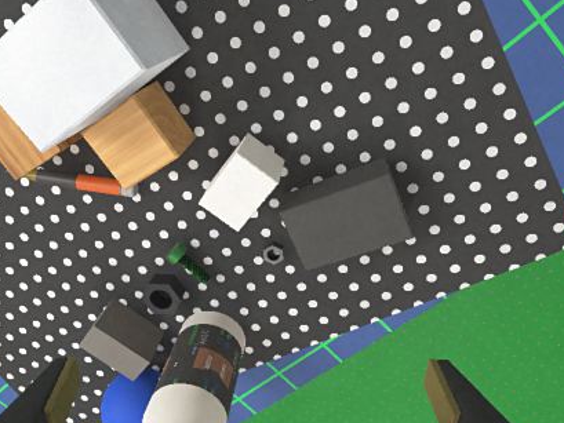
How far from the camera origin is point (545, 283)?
1.031 m

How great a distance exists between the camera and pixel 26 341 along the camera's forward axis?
0.388m

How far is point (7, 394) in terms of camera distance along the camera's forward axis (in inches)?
16.45

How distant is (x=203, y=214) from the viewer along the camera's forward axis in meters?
0.323

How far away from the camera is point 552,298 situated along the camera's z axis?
1.044m

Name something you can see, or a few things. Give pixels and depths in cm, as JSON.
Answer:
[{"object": "nut", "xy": [272, 258], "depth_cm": 32.9}, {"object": "block", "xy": [243, 182], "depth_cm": 26.8}, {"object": "bolt", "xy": [186, 262], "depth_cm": 32.9}, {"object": "box", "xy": [345, 215], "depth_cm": 28.3}, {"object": "bottle", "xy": [190, 405], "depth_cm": 27.9}, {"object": "cube", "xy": [139, 135], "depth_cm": 26.1}]

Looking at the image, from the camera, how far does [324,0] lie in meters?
0.263

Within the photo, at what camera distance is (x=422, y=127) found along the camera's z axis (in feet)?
0.941
